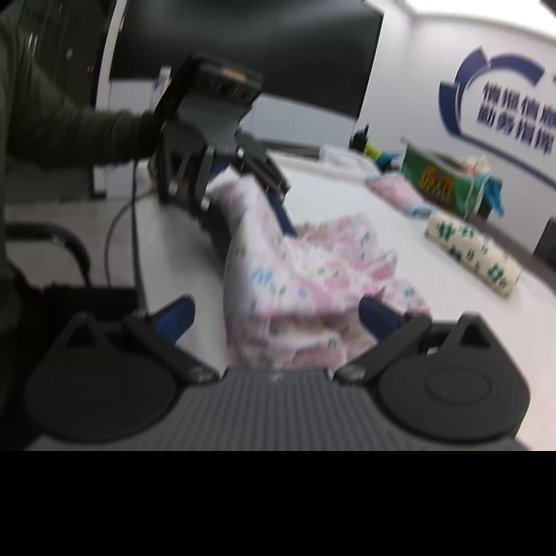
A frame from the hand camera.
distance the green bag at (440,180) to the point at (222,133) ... 26.8 inches
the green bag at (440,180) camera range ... 25.7 inches
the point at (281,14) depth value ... 63.7 inches
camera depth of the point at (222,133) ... 9.7 inches
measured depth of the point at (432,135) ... 89.9 inches
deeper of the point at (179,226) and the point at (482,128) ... the point at (482,128)
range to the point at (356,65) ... 85.8 inches
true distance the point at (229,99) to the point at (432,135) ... 111.4 inches
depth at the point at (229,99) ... 9.3 inches
